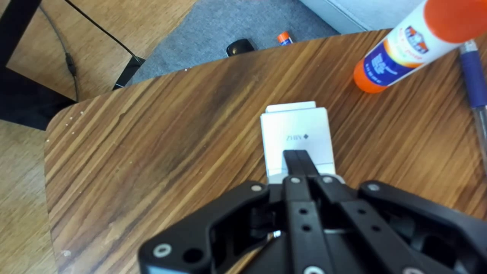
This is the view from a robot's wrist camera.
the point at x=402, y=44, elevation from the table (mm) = 57
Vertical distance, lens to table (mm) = 192
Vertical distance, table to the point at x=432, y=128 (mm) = 0
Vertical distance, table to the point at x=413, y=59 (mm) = 55
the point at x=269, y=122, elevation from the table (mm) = 16
